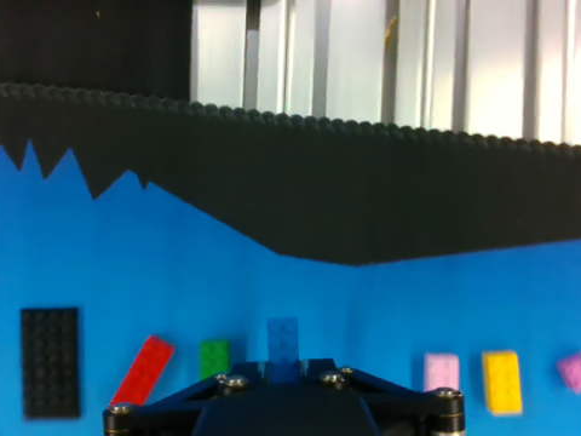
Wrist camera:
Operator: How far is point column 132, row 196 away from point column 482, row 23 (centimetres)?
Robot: About 22.6 cm
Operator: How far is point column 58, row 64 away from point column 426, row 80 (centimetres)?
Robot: About 21.4 cm
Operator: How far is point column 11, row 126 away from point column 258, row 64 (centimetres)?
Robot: About 14.7 cm
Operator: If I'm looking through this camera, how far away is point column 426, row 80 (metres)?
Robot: About 0.320 m
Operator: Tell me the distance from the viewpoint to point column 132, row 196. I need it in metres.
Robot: About 0.316 m
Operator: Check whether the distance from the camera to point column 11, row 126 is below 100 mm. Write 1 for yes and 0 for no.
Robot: 0
